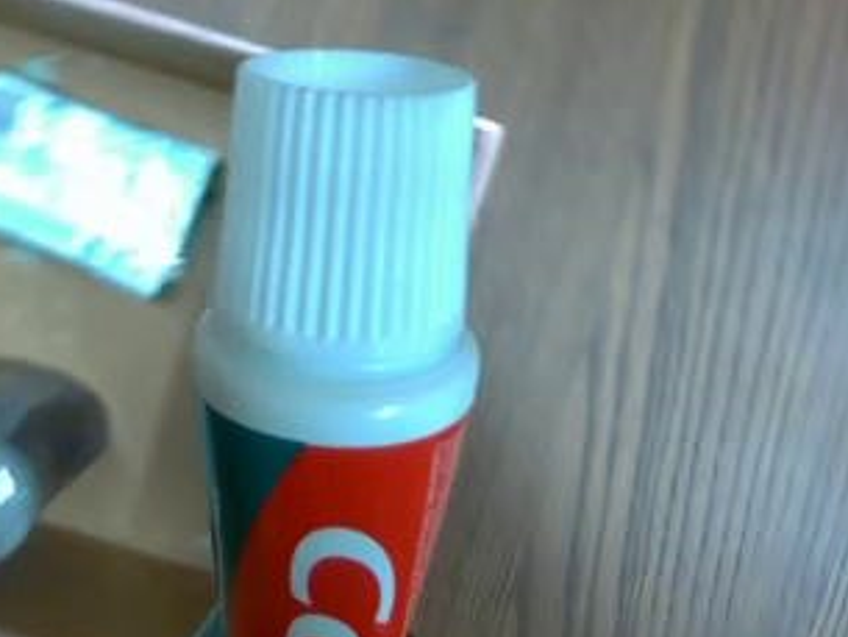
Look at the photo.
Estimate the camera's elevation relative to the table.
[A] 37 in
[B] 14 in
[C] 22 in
B
